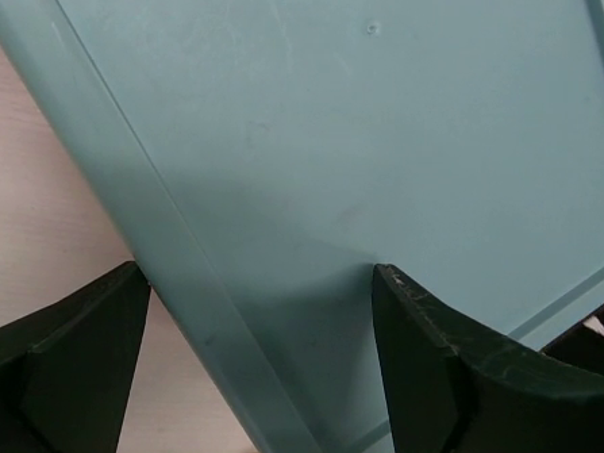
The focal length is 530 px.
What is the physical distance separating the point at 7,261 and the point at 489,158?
223 mm

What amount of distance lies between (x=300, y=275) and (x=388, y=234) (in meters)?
0.03

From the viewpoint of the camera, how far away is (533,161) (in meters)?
0.16

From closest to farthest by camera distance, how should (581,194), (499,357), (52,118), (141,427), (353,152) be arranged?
(499,357) → (52,118) → (353,152) → (581,194) → (141,427)

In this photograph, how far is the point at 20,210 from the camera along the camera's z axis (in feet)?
0.82

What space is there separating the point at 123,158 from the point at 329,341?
0.07 meters

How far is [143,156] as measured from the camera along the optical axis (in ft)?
0.39

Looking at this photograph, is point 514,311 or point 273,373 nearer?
point 273,373

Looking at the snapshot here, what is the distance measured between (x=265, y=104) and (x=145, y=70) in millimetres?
30

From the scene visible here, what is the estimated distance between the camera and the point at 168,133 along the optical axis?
122mm

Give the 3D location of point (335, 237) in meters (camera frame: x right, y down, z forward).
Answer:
(0.009, 0.003, 0.143)

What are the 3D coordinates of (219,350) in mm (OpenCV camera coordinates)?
(-21, 32, 135)

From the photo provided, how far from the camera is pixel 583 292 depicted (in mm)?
173

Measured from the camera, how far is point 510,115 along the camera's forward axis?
155 millimetres

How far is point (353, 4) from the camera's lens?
0.13 m

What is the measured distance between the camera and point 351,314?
149mm

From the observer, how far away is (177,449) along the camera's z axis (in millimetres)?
300

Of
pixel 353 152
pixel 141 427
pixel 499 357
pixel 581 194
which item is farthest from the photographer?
pixel 141 427

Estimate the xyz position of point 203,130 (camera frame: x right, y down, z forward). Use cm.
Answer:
(-2.4, -2.3, 12.5)

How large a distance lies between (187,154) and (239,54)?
27mm

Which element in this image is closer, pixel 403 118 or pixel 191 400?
pixel 403 118

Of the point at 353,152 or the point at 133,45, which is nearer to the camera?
the point at 133,45

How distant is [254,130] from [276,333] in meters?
0.05
